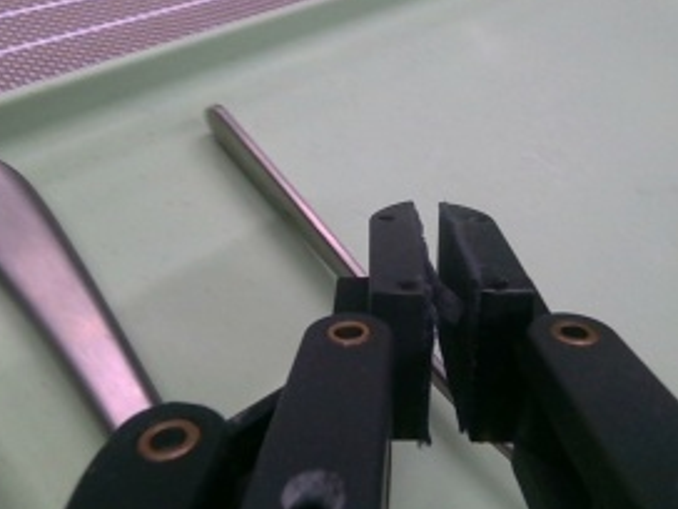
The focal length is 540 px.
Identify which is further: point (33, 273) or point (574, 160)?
point (574, 160)

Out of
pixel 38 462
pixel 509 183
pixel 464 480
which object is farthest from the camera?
pixel 509 183

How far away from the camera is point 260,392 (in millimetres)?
123

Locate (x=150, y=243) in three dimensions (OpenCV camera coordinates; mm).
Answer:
(-45, -3, 132)

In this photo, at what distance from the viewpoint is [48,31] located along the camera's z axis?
0.157 m

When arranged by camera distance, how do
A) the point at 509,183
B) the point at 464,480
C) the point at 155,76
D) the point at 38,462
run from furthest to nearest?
the point at 509,183
the point at 155,76
the point at 464,480
the point at 38,462

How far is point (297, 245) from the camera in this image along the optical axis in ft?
0.471

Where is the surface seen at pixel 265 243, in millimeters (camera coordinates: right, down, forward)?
(-19, -3, 141)

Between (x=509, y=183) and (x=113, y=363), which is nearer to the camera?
(x=113, y=363)

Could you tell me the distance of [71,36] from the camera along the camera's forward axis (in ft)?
0.520

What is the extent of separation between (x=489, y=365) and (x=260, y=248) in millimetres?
77

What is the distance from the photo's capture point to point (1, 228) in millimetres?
117

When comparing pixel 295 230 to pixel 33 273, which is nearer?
pixel 33 273

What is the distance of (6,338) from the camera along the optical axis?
4.43 inches

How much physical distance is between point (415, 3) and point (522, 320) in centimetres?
16.9

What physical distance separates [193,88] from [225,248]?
53 mm

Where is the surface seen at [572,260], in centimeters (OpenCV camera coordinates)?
(7.5, 0.2, 16.9)

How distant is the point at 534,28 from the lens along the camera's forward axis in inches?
8.91

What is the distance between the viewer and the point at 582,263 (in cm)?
17.0

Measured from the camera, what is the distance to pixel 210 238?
0.451ft

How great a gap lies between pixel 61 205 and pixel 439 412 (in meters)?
0.101

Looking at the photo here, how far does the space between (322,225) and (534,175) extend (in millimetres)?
83

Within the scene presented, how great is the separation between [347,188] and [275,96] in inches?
1.49
